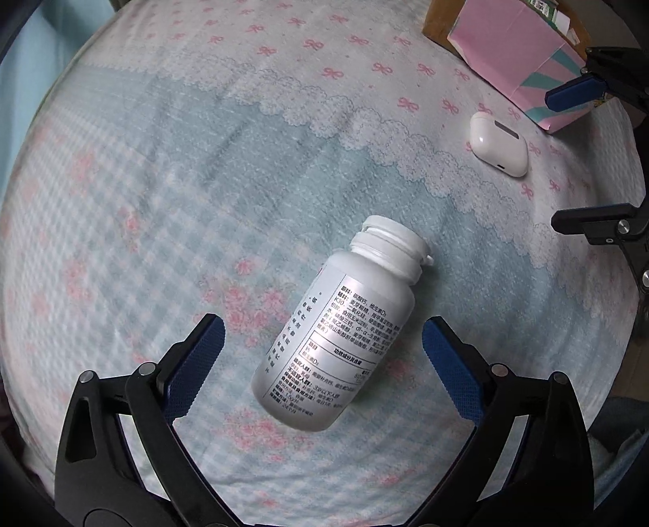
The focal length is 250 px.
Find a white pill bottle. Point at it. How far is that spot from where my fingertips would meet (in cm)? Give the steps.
Where the fingertips would meet: at (324, 313), depth ≈ 13.1 cm
White pill bottle: at (350, 315), depth ≈ 9.7 cm
Ahead = object depth − fingertip depth = 9.7 − 13.1 = -3.4 cm
Right of the fingertips ≈ 1.0 cm
Down from the fingertips ≈ -0.8 cm
Straight-line distance = √(ahead² + right² + down²) = √((-3.4)² + 1.0² + (-0.8)²) = 3.6 cm
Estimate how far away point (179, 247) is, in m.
0.141
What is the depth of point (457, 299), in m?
0.140
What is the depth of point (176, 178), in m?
0.144
